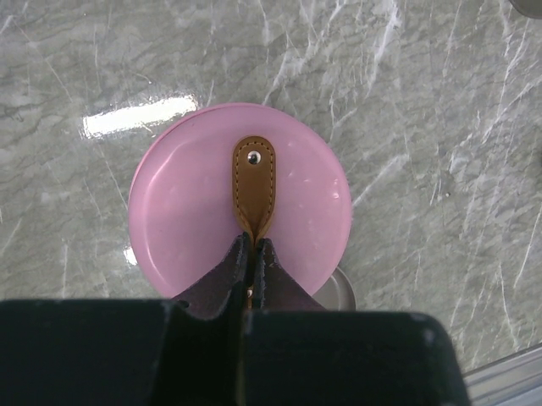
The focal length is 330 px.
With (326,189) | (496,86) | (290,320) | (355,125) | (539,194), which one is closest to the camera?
(290,320)

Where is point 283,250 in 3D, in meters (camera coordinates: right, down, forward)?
(0.006, 0.022, 0.160)

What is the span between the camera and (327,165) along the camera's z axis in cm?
15.9

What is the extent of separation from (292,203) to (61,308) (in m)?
0.128

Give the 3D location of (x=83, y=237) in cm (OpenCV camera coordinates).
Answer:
(-16.4, 2.8, 28.9)

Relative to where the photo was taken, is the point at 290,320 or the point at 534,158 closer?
the point at 290,320

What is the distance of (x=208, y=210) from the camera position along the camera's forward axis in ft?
0.470

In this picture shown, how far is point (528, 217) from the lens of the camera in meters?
0.399

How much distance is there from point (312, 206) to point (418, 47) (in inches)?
9.93

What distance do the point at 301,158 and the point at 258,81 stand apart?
0.165m

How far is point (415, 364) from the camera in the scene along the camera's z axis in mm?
30

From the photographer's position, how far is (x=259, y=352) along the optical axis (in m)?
0.031

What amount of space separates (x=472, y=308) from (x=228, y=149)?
0.413 m

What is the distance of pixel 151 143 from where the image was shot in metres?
0.284

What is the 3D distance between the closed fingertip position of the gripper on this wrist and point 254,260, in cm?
3.0

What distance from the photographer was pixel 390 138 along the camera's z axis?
0.333 meters

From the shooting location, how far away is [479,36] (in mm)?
330

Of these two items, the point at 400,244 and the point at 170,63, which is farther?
the point at 400,244

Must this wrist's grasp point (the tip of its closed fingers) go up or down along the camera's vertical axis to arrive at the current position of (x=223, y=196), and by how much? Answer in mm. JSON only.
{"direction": "up", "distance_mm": 21}

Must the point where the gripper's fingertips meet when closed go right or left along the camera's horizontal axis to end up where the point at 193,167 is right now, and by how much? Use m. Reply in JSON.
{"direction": "left", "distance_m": 0.026}

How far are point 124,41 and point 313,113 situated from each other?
0.560 ft

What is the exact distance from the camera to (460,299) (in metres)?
0.404

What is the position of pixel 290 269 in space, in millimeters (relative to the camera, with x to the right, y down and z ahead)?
(10, 32, 163)

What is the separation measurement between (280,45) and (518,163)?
0.999 feet

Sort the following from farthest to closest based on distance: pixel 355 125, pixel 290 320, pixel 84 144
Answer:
1. pixel 355 125
2. pixel 84 144
3. pixel 290 320

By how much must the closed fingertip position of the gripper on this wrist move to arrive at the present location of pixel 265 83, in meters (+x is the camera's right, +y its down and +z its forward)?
(0.002, -0.126, 0.145)

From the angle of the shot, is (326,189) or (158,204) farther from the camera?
(326,189)
